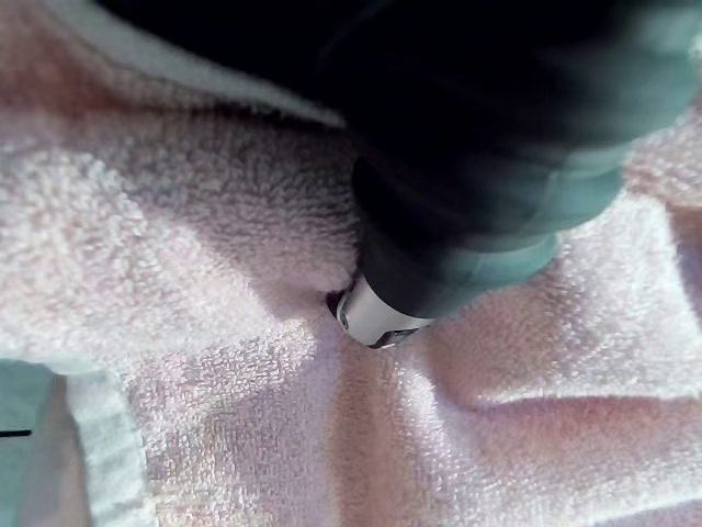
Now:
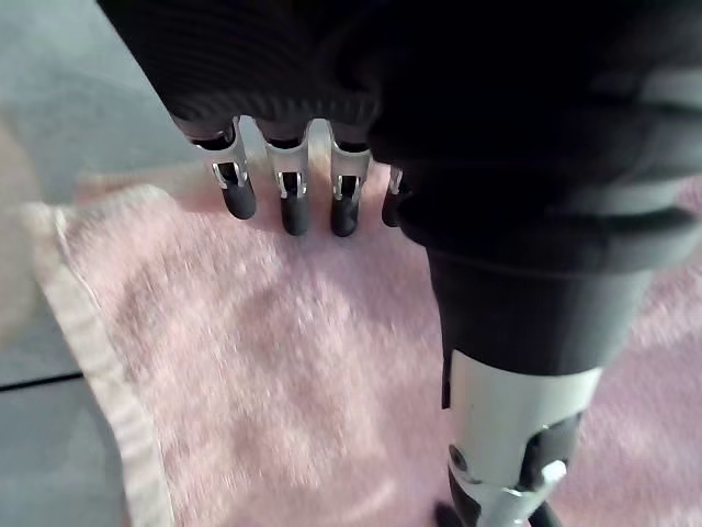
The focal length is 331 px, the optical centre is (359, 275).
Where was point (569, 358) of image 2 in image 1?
on the gripper
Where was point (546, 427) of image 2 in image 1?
moved
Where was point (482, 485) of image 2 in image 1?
moved
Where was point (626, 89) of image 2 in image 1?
on the gripper
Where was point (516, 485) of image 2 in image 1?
on the gripper
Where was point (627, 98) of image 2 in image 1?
on the gripper
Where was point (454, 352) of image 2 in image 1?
on the gripper
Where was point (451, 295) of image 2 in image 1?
on the gripper
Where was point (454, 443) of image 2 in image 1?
on the gripper
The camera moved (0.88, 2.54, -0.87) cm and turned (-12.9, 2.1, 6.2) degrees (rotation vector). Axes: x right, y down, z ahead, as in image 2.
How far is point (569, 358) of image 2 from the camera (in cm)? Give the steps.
In image 1: it moves with the camera, so can't triangulate
Estimated depth ≈ 6.4 cm
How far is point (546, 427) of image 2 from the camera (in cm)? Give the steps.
In image 1: it moved, so can't triangulate
Estimated depth ≈ 7.2 cm
